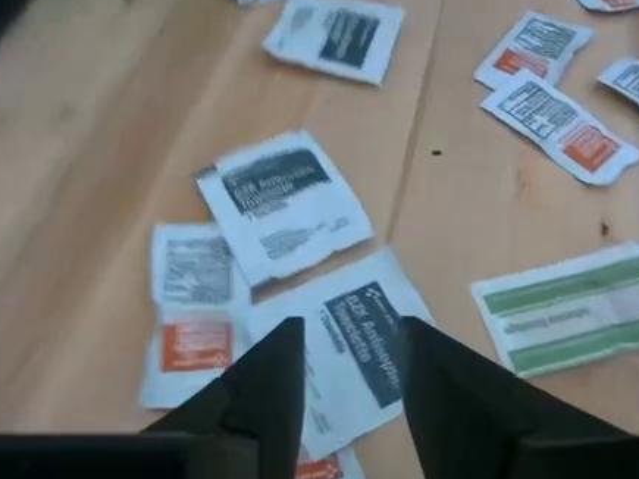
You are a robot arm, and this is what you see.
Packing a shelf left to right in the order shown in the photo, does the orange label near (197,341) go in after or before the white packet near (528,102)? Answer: before
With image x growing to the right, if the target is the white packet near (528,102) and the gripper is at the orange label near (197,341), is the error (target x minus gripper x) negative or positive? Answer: positive
